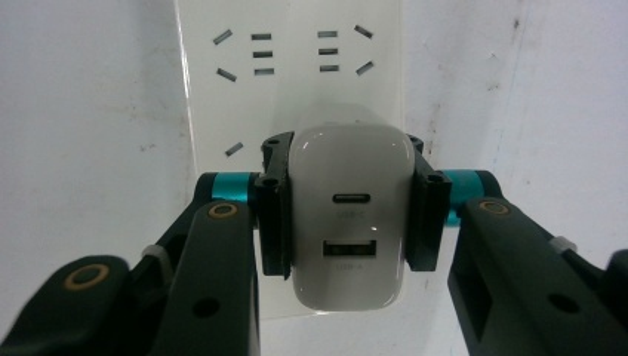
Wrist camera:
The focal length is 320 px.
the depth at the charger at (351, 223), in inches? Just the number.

3.5

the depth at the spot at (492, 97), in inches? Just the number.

6.6

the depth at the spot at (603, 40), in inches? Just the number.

6.6

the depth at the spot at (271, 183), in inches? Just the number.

3.3

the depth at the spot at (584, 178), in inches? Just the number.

7.1

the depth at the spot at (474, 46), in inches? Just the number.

6.3

